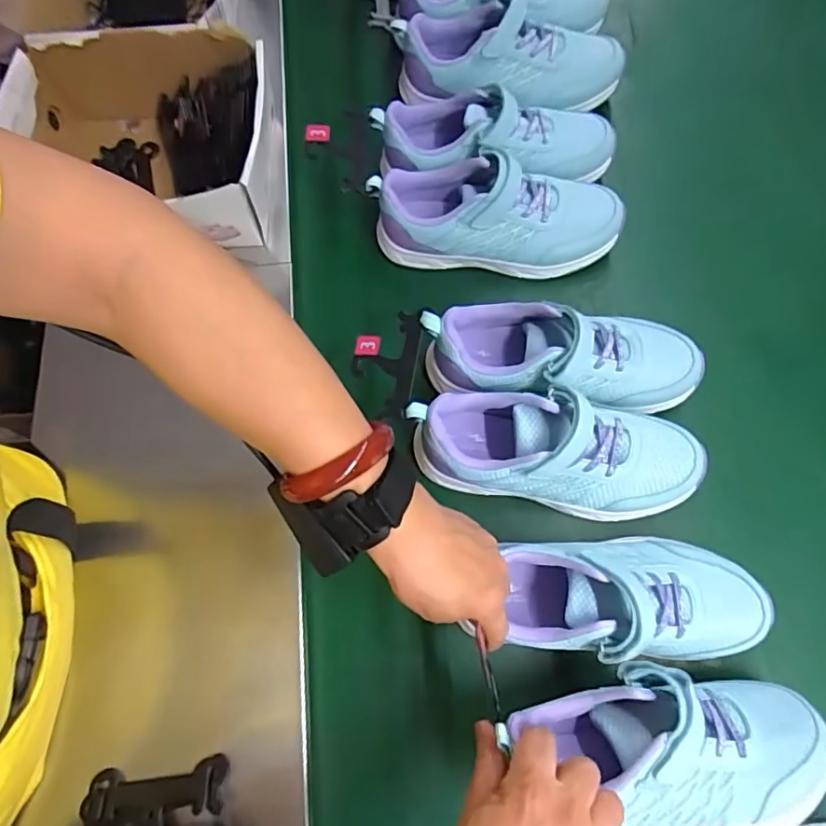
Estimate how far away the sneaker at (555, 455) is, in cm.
46.5
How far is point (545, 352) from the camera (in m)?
0.454
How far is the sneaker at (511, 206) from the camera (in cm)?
54.0
